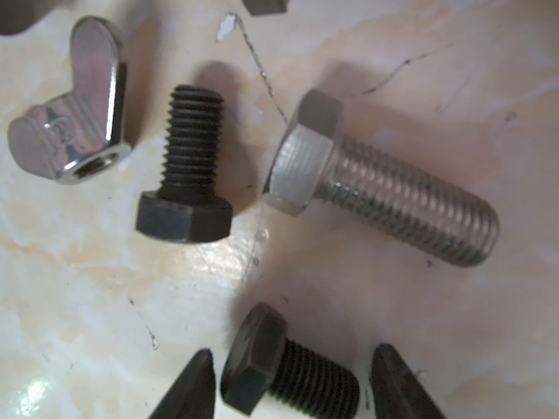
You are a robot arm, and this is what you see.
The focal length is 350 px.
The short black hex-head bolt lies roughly 0.5 centimetres from the fingertips.
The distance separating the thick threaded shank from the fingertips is 5.5 centimetres.
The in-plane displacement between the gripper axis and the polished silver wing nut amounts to 5.5 centimetres to the left and 5.9 centimetres up.
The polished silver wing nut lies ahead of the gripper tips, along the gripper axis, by 1.7 centimetres.
